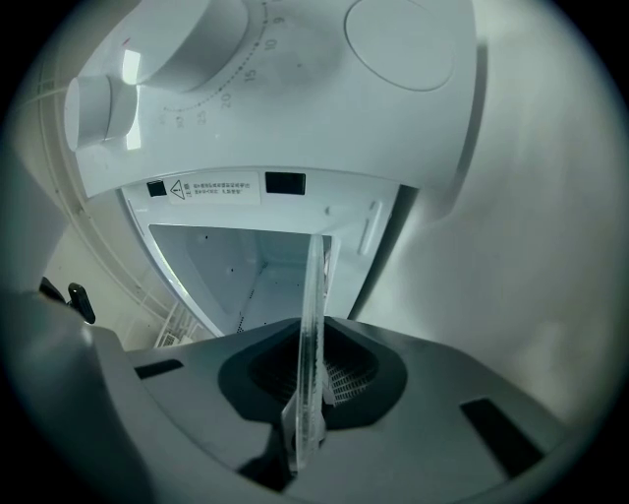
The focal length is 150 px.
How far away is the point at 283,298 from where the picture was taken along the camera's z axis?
1.246ft

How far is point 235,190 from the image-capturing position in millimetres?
77

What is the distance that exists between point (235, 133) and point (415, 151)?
5.6 centimetres

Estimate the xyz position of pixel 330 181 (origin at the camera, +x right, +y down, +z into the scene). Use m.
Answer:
(0.008, -0.036, 0.075)

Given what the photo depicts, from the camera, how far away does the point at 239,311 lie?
0.302 m

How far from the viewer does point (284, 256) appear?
0.450 m

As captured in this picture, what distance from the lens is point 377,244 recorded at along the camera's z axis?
0.100 metres

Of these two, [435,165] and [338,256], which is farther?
[338,256]

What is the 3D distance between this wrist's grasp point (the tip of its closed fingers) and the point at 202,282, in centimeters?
17.8

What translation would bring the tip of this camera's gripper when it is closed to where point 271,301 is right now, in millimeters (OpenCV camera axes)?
(-108, 83, 258)

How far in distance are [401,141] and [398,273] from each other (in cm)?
9.8

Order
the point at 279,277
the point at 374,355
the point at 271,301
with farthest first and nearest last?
1. the point at 279,277
2. the point at 271,301
3. the point at 374,355

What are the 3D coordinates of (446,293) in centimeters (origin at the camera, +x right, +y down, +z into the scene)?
(6.8, 2.3, 6.1)

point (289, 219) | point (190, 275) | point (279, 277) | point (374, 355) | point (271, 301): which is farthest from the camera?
point (279, 277)

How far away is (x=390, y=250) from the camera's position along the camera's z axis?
4.76 inches

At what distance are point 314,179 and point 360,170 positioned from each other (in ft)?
0.121

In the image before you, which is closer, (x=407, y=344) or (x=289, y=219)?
(x=407, y=344)

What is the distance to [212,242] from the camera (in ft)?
0.750

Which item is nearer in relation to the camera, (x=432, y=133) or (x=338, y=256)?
(x=432, y=133)

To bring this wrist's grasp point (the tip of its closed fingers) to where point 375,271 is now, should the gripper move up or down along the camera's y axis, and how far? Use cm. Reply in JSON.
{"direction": "up", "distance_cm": 3.1}

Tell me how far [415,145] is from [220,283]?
31.5 cm

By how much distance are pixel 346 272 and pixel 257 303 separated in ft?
1.023

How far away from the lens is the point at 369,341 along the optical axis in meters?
0.069

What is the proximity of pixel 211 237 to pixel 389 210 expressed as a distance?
26.7 centimetres

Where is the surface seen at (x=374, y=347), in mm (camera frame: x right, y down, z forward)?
(29, 49, 63)

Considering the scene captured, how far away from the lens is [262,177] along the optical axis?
0.074m

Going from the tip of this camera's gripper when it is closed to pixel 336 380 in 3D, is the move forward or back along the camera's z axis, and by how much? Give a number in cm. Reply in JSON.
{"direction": "back", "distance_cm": 2.1}
